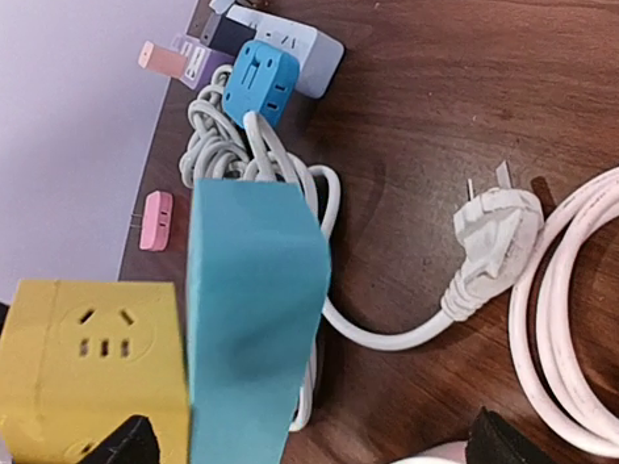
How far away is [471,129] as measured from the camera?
195mm

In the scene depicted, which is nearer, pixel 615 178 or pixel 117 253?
pixel 615 178

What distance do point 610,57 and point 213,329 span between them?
175mm

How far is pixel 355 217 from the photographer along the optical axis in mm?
249

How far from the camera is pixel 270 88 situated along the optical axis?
0.262m

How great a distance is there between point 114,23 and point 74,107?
0.135 metres

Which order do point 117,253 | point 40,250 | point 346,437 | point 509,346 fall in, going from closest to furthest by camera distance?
point 509,346 < point 346,437 < point 40,250 < point 117,253

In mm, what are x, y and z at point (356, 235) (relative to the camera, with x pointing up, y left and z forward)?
(-2, -26, 245)

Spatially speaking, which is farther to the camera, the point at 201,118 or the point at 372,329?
the point at 201,118

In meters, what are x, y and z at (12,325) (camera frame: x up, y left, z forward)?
(-0.031, 0.093, 0.117)

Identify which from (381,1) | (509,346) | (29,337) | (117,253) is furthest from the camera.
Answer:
(117,253)

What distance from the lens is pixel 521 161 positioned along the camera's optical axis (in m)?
0.172

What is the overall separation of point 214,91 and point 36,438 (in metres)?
0.326

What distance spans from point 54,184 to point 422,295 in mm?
564

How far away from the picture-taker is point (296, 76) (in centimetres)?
26.8

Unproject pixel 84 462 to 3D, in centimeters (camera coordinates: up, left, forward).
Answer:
(-4.4, 4.2, 7.0)

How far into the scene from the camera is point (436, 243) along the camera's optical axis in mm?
202

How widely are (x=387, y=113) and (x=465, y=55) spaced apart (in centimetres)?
5.7

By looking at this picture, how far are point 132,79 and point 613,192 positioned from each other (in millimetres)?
620

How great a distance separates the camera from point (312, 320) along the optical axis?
10.5cm

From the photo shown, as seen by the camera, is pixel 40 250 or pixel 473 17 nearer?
pixel 473 17

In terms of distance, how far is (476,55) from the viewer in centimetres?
19.6

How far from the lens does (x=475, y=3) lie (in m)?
0.199
